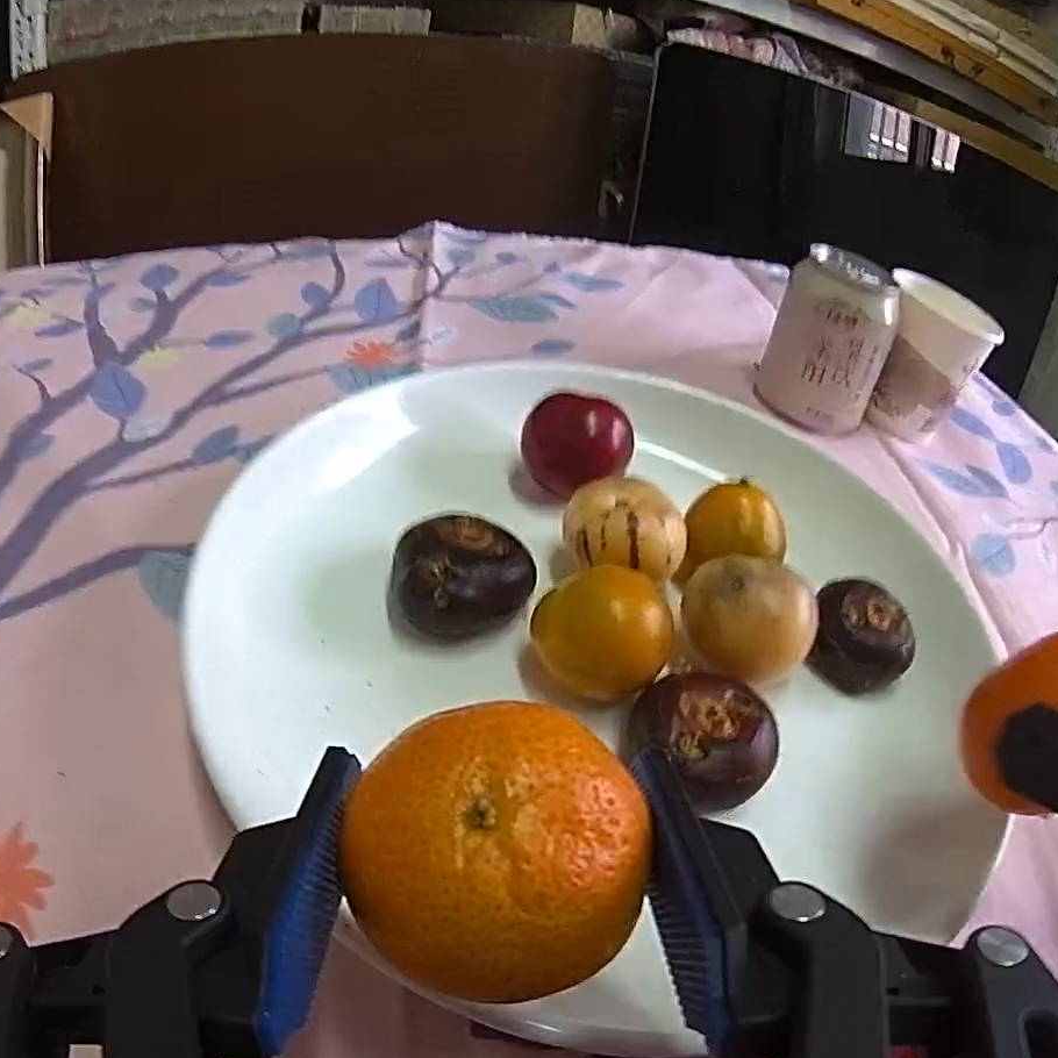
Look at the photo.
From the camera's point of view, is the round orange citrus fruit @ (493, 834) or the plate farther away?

The plate.

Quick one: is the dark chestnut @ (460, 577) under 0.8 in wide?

No.

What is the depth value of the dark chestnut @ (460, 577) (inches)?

8.0 in.

